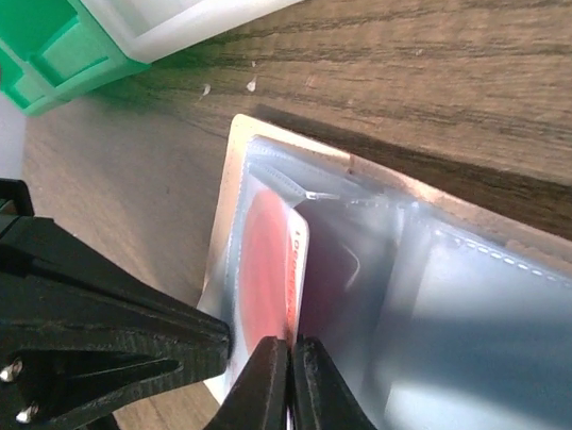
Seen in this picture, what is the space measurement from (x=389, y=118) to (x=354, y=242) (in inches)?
1.28

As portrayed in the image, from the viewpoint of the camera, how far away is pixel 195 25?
4.59 inches

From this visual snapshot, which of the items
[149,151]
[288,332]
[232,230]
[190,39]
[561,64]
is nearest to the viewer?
[561,64]

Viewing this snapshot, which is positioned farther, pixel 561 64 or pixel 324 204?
pixel 324 204

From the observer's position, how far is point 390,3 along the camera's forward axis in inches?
4.17

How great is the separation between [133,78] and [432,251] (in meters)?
0.213

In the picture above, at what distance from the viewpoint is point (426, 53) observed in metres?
0.098

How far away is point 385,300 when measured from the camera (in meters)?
0.102

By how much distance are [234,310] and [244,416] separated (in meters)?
0.083

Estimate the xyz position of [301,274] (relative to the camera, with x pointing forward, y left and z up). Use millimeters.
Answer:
(97, -4, -14)

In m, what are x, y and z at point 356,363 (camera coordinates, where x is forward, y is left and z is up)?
(0.105, -0.018, -0.038)

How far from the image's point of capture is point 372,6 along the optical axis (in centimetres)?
11.0

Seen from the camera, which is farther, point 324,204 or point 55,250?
point 55,250

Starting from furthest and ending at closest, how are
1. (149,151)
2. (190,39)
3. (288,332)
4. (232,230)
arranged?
(149,151), (232,230), (190,39), (288,332)

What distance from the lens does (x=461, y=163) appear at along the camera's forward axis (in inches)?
3.57

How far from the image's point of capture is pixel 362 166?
110 millimetres

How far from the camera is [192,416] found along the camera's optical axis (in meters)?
0.177

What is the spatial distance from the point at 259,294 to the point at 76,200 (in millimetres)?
261

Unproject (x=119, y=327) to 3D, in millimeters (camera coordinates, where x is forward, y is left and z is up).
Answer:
(123, 49, -33)

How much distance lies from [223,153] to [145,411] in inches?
5.68

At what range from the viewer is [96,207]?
0.287 metres

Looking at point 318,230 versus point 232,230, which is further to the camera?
point 232,230

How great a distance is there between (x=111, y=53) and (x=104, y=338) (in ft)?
0.350
